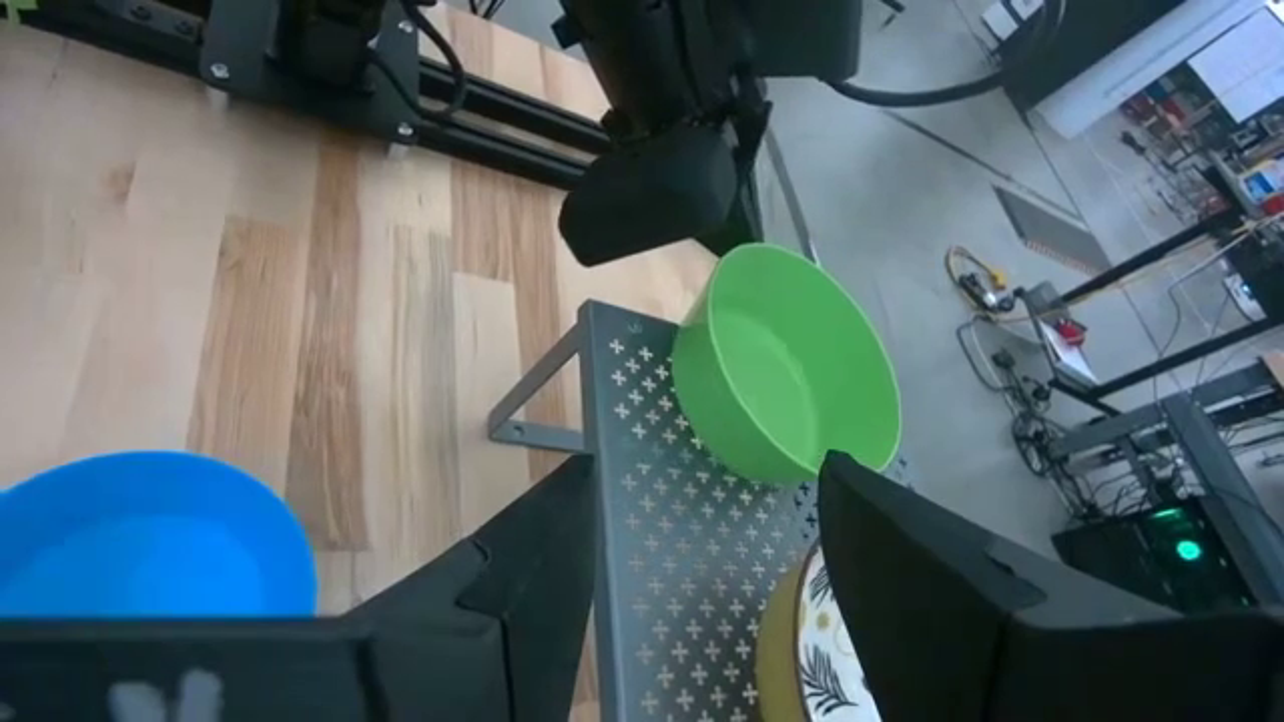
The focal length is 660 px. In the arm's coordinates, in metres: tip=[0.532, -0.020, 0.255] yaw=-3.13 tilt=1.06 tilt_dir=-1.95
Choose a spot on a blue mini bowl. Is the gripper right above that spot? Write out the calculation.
Blue mini bowl: pixel (145, 532)
Spot straight below the gripper: (339, 670)
Error right in the picture ≈ -0.091 m
Error up in the picture ≈ 0.046 m
Picture right, in the arm's axes = (cos(yaw), sin(yaw)) = (cos(-3.13), sin(-3.13)) = (-1.000, -0.012)
Picture up, in the arm's axes = (-sin(yaw), cos(yaw)) = (0.012, -1.000)
Move = error right × picture right + error up × picture up = -0.091 × (-1.000, -0.012) + 0.046 × (0.012, -1.000) = (0.092, -0.045) m
Target = tip + move = (0.532, -0.020) + (0.092, -0.045) = (0.624, -0.065) m
Length of the move = √(0.092² + (-0.045)²) = 0.102 m
Lined up (within 0.02 m)? 0.102 ≥ 0.02, so no
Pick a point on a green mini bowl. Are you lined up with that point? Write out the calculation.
Green mini bowl: pixel (787, 392)
Spot straight below the gripper: (339, 670)
Error right in the picture ≈ 0.154 m
Error up in the picture ≈ 0.127 m
Picture right, in the arm's axes = (cos(yaw), sin(yaw)) = (cos(-3.13), sin(-3.13)) = (-1.000, -0.012)
Picture up, in the arm's axes = (-sin(yaw), cos(yaw)) = (0.012, -1.000)
Move = error right × picture right + error up × picture up = 0.154 × (-1.000, -0.012) + 0.127 × (0.012, -1.000) = (-0.152, -0.129) m
Target = tip + move = (0.532, -0.020) + (-0.152, -0.129) = (0.380, -0.149) m
Length of the move = √((-0.152)² + (-0.129)²) = 0.199 m
Lined up (within 0.02 m)? 0.199 ≥ 0.02, so no
